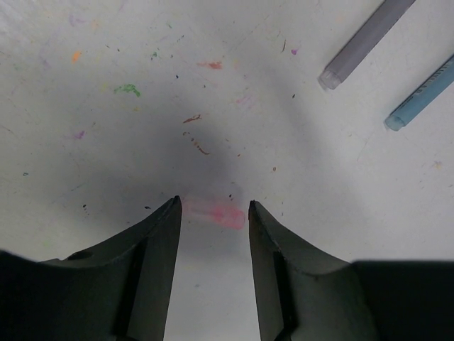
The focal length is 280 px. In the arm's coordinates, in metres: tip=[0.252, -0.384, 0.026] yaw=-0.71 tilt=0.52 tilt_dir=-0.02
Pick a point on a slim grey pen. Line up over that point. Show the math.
Slim grey pen: at (365, 44)
Where the gripper would land: (205, 190)
Offset right in the picture ≈ 0.087 m
Offset up in the picture ≈ 0.075 m
Picture right, in the arm's axes = (cos(yaw), sin(yaw)) = (cos(-0.71), sin(-0.71)) = (0.758, -0.652)
Picture up, in the arm's axes = (-sin(yaw), cos(yaw)) = (0.652, 0.758)
Move = offset right × picture right + offset up × picture up = 0.087 × (0.758, -0.652) + 0.075 × (0.652, 0.758) = (0.115, 0.000) m
Target = tip + move = (0.252, -0.384) + (0.115, 0.000) = (0.367, -0.384) m
Distance to move = √(0.115² + 0.000²) = 0.115 m
Already lined up (within 0.02 m)? 0.115 ≥ 0.02, so no
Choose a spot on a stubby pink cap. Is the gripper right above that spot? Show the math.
Stubby pink cap: at (214, 214)
Where the gripper would land: (205, 190)
Offset right in the picture ≈ 0.005 m
Offset up in the picture ≈ -0.020 m
Picture right, in the arm's axes = (cos(yaw), sin(yaw)) = (cos(-0.71), sin(-0.71)) = (0.758, -0.652)
Picture up, in the arm's axes = (-sin(yaw), cos(yaw)) = (0.652, 0.758)
Move = offset right × picture right + offset up × picture up = 0.005 × (0.758, -0.652) + (-0.020) × (0.652, 0.758) = (-0.009, -0.018) m
Target = tip + move = (0.252, -0.384) + (-0.009, -0.018) = (0.243, -0.402) m
Distance to move = √((-0.009)² + (-0.018)²) = 0.02012 m
Lined up (within 0.02 m)? 0.02012 ≥ 0.02, so no
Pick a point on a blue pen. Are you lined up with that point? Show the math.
Blue pen: at (422, 96)
Where the gripper would land: (205, 190)
Offset right in the picture ≈ 0.144 m
Offset up in the picture ≈ 0.043 m
Picture right, in the arm's axes = (cos(yaw), sin(yaw)) = (cos(-0.71), sin(-0.71)) = (0.758, -0.652)
Picture up, in the arm's axes = (-sin(yaw), cos(yaw)) = (0.652, 0.758)
Move = offset right × picture right + offset up × picture up = 0.144 × (0.758, -0.652) + 0.043 × (0.652, 0.758) = (0.137, -0.061) m
Target = tip + move = (0.252, -0.384) + (0.137, -0.061) = (0.389, -0.445) m
Distance to move = √(0.137² + (-0.061)²) = 0.150 m
Lined up (within 0.02 m)? 0.150 ≥ 0.02, so no
